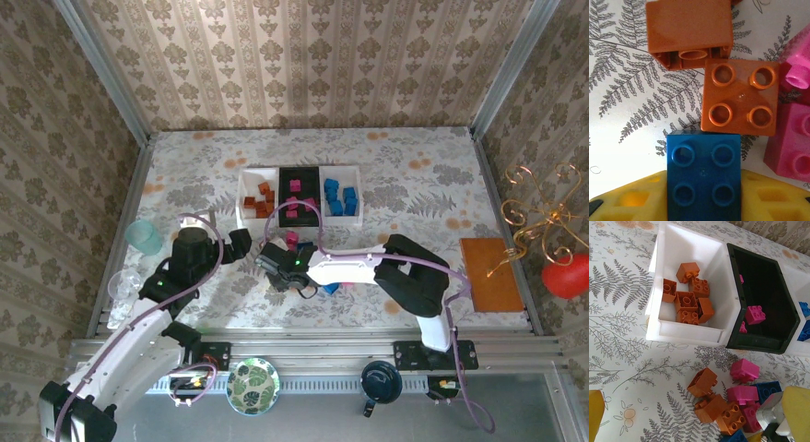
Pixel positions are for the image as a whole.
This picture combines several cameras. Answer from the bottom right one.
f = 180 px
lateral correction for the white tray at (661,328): left
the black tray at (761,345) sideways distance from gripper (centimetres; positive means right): 11.8
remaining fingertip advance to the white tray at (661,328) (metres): 0.141
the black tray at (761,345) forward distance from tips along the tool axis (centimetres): 18.7
